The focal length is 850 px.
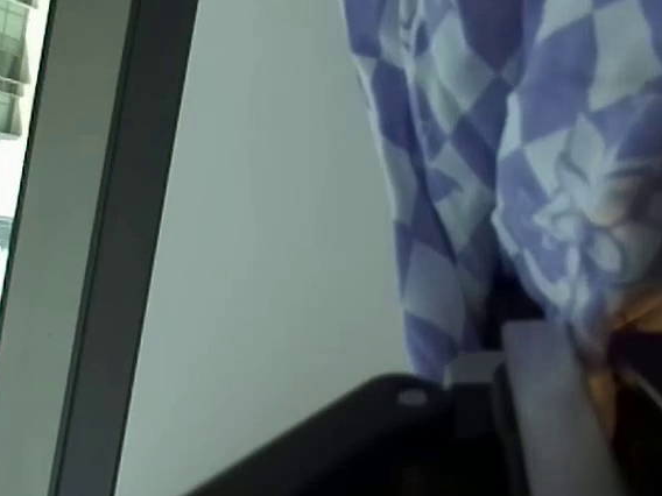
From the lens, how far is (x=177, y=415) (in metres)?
1.42

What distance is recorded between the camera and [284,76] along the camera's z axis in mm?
1345

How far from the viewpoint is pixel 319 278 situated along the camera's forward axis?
1.29 metres

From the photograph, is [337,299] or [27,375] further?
[27,375]

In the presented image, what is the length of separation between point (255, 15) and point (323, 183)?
30.6 centimetres

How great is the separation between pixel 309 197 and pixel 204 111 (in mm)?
251

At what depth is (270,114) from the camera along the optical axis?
135.3 cm

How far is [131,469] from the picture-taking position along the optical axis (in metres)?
1.47

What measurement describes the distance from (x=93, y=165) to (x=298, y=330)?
0.53 metres

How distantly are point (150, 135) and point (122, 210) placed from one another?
0.14m

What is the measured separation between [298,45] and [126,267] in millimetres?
491

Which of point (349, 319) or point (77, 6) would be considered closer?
point (349, 319)

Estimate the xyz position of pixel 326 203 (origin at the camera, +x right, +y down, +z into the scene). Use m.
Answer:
(-0.005, -0.068, 1.294)

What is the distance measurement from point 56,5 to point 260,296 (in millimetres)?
702

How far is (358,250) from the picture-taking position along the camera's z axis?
1265mm

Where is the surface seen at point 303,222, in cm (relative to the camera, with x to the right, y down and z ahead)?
(-4.1, -3.9, 131.3)

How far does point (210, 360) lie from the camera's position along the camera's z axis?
139.2 cm

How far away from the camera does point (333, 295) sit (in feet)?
4.21

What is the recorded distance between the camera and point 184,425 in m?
1.42

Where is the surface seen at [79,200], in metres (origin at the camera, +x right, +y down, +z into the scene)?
(-0.453, -0.087, 1.583)
